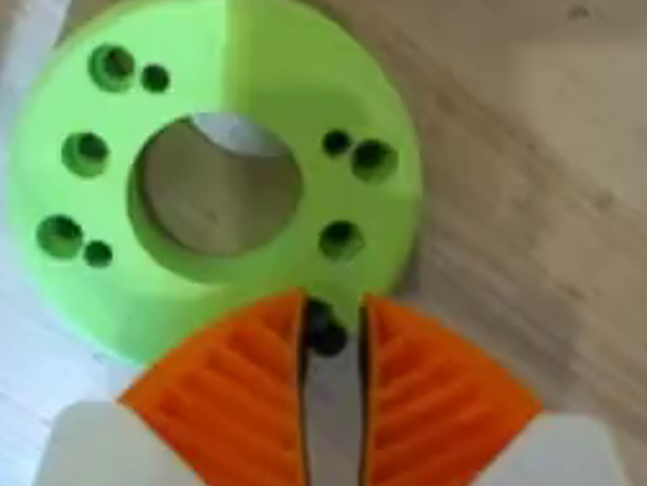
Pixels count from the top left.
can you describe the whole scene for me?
a flat lime-green ring with a big round opening and several smaller holes is lying on a wooden surface. at the bottom, two orange gripper fingers with pale mounts are closing in around the ring's lower edge. the picture is a bit blurry, and the upper left side looks brighter.

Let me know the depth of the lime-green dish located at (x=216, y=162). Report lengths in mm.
About 217mm

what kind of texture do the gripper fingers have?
slanted ridges

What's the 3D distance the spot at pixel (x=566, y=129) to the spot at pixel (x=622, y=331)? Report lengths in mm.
About 55mm

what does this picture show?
a bright green ring-shaped piece with holes in it sits on a wooden surface, with two orange gripper fingers reaching toward it.

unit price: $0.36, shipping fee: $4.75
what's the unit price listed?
the unit price is $0.36.

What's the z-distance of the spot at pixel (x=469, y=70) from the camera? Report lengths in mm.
About 215mm

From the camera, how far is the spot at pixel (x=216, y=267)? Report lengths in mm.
About 201mm

